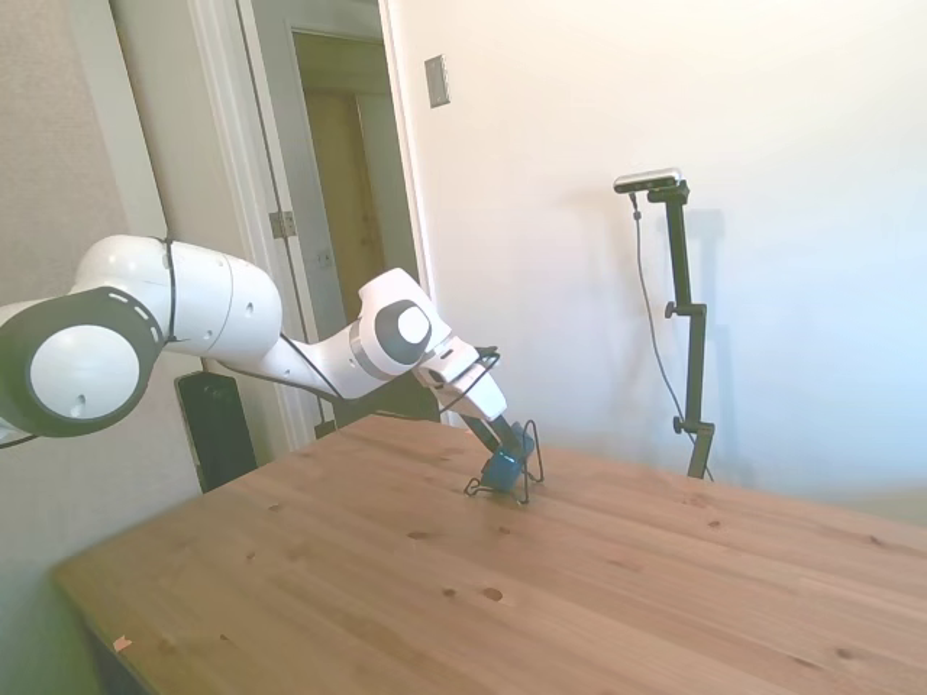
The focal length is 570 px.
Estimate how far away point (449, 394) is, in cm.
88.3
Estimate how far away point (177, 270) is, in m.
0.514
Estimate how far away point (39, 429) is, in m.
0.403
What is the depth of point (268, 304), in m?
0.583
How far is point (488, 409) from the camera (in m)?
0.794
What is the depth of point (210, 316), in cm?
53.6
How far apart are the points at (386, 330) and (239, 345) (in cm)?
20.2
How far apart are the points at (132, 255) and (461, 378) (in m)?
0.434
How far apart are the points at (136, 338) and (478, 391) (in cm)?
45.1
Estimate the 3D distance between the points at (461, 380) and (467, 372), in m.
0.014
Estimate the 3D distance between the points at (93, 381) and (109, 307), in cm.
6.1
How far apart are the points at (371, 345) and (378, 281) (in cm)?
11.4
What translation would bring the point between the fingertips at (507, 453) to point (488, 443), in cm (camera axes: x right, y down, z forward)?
-2.9, -1.1, 3.2
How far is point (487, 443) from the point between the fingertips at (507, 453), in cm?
4.5
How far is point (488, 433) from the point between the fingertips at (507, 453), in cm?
5.1
